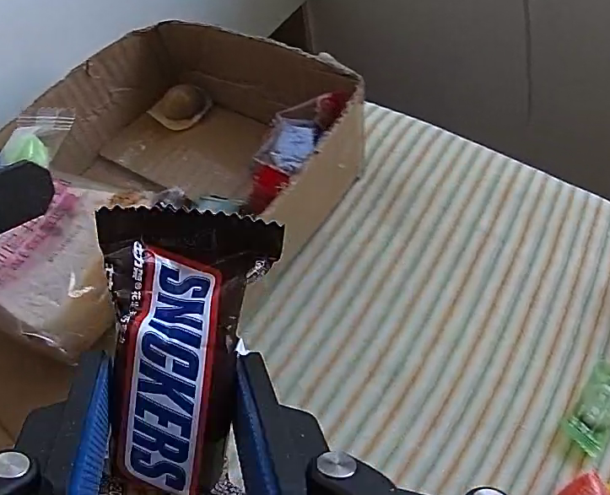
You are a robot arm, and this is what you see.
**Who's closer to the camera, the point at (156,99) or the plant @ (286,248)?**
I don't see the plant anywhere in the frame.

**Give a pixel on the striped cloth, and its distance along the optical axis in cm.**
(456,293), 26 cm

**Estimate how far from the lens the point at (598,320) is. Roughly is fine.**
~24 cm

